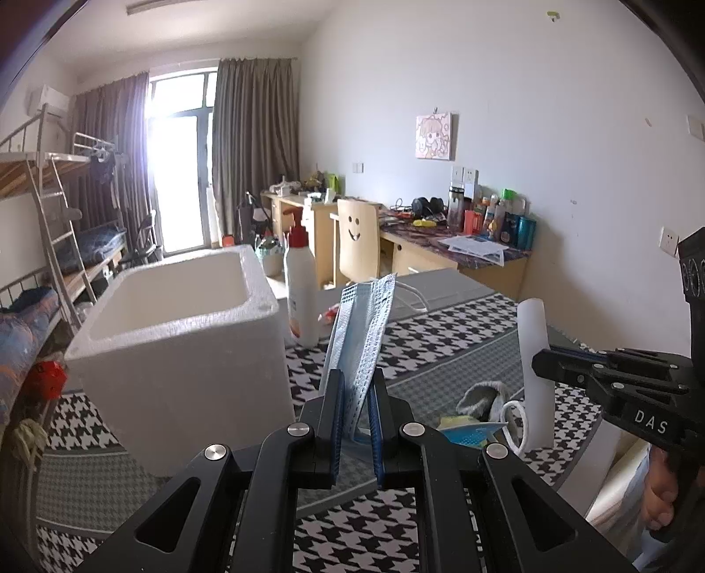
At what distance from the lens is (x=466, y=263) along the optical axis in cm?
79.4

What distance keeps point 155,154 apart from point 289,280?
381.4cm

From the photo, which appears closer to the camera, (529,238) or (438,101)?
(529,238)

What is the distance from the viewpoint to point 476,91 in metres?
0.993

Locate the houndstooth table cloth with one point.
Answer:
[361,542]

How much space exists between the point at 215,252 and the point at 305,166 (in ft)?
11.290

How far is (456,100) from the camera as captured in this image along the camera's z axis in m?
1.127

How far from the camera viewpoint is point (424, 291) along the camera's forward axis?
0.590m

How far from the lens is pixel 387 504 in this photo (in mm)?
195

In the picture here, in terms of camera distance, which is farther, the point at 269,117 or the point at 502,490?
the point at 269,117

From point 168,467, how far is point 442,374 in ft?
1.145

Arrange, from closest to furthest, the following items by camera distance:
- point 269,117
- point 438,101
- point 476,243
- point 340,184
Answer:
point 476,243, point 438,101, point 340,184, point 269,117

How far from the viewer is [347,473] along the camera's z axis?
225 millimetres

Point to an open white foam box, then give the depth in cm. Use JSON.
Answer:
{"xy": [176, 335], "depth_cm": 13.9}

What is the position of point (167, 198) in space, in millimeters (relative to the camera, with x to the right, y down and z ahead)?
(-2510, -1468, 2796)

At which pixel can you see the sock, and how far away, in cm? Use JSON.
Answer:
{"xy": [483, 397], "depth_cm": 26.8}

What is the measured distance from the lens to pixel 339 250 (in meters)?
1.542

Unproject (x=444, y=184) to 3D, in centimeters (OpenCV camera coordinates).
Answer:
(53.0, -72.6, 142.8)

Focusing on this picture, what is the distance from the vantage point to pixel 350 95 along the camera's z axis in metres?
1.950

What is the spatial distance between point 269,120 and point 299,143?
1.827ft
